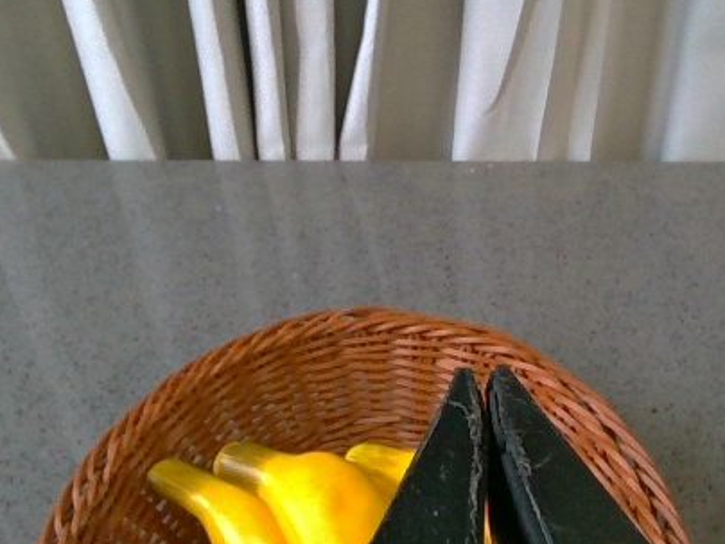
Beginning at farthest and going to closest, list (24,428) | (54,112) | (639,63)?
(54,112) > (639,63) > (24,428)

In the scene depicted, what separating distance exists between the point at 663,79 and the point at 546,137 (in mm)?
108

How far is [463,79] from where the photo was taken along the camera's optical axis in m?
0.57

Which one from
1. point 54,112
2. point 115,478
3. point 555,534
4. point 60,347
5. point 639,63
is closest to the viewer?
point 555,534

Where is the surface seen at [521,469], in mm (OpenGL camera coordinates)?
(17, -21, -77)

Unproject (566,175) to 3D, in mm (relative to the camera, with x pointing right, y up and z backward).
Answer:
(175, 83, -598)

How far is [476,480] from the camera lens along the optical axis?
7.6 cm

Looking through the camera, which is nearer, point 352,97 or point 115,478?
point 115,478

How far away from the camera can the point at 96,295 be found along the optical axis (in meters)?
0.50

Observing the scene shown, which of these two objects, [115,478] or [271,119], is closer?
[115,478]

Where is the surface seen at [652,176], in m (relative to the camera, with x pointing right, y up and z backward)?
(0.248, 0.081, -0.588)

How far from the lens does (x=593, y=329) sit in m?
0.44

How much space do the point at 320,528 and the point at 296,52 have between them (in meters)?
0.42

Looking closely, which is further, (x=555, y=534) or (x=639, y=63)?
(x=639, y=63)

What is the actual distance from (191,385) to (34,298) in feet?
0.72

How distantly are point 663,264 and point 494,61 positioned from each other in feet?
0.66

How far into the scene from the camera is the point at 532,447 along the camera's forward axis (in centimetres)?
8.0

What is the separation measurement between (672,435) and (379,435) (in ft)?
0.52

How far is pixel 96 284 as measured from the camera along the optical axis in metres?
0.51

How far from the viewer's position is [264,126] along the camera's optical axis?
62.3 centimetres

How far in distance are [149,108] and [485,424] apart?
60.6 centimetres

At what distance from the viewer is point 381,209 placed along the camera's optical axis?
1.867 feet

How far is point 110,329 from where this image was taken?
47.2 centimetres
